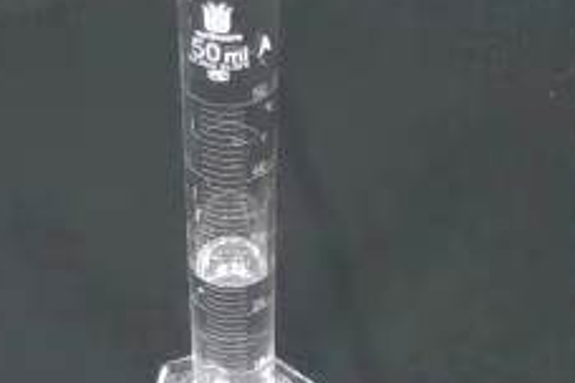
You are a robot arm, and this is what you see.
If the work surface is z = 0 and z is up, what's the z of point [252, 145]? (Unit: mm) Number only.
137
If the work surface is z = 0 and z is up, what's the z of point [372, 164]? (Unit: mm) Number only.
0
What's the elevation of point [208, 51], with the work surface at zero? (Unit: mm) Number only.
171
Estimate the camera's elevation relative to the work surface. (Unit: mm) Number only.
417
